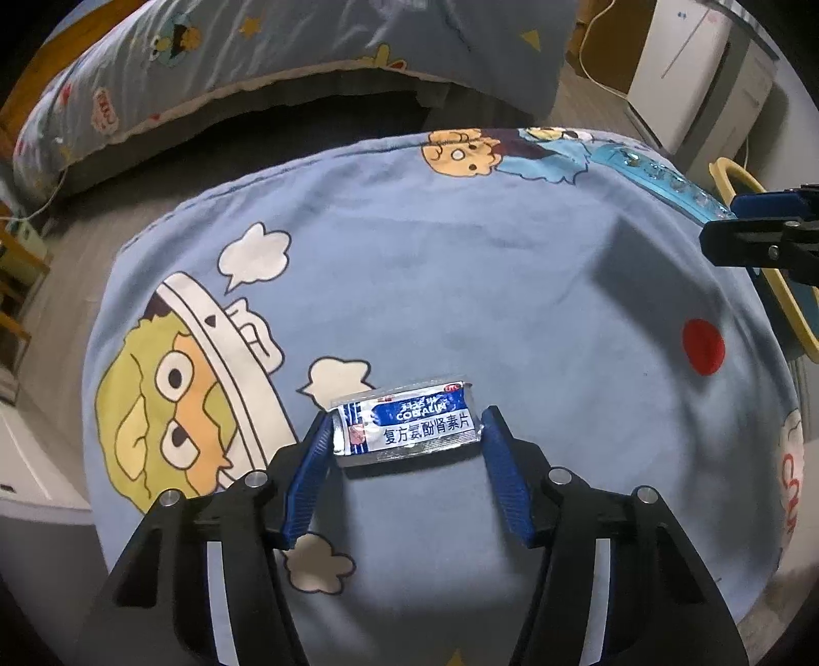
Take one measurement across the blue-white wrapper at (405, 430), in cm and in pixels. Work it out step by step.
Real size ~ 2.6 cm
Endpoints: (398, 388), (410, 456)
Size in pixels = sqrt((410 - 398)**2 + (456 - 388)**2) = 69 px
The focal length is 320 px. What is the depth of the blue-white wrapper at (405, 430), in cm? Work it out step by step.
Depth = focal length * real size / size in pixels = 320 * 2.6 / 69 = 12.1 cm
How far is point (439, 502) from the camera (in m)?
0.112
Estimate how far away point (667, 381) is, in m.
0.125
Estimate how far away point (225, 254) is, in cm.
15.8
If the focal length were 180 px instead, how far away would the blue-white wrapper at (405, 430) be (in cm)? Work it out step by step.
Depth = focal length * real size / size in pixels = 180 * 2.6 / 69 = 6.8 cm
